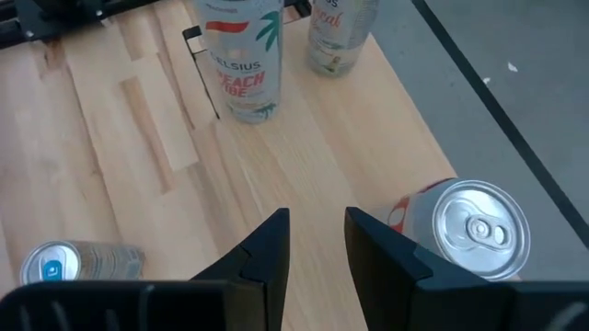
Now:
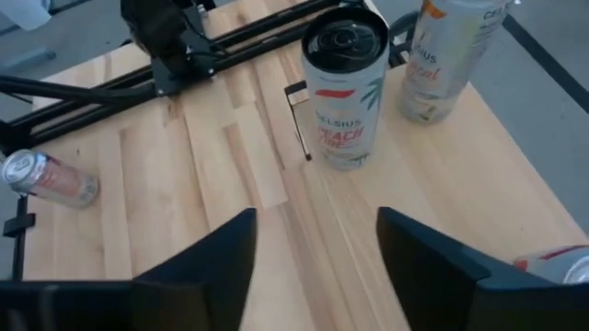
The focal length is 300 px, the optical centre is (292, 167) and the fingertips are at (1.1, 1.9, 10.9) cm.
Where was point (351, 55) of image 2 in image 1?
out of view
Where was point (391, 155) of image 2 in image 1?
[299, 109]
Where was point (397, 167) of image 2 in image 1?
[305, 122]
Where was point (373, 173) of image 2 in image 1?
[281, 127]
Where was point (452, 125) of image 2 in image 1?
[356, 80]
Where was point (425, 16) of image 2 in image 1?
out of view
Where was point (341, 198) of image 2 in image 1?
[249, 153]
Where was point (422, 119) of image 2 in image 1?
[328, 71]
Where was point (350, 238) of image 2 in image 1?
[258, 194]
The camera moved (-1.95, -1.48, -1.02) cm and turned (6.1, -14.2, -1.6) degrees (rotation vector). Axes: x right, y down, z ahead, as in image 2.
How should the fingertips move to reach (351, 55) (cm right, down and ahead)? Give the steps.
In image 1: out of view, so can't triangulate
Estimated depth ≈ 18.3 cm
Right of the camera = (x − centre x) × depth ÷ focal length = (351 − 292) × 18.3 ÷ 300 = 3.6 cm
Down from the camera = (y − centre y) × depth ÷ focal length = (55 − 167) × 18.3 ÷ 300 = -6.8 cm
From the fingertips = (right, down, depth) − fingertips = (3.6, -6.8, 18.3) − (1.1, 1.9, 10.9) = (2.5, -8.7, 7.4) cm
Between the fingers? no
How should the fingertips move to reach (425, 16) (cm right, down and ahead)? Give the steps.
In image 1: out of view, so can't triangulate
Estimated depth ≈ 21.6 cm
Right of the camera ≈ 9.7 cm
Down from the camera ≈ -11.0 cm
From the fingertips = (right, down, depth) − fingertips = (9.7, -11.0, 21.6) − (1.1, 1.9, 10.9) = (8.6, -12.9, 10.7) cm
Between the fingers? no
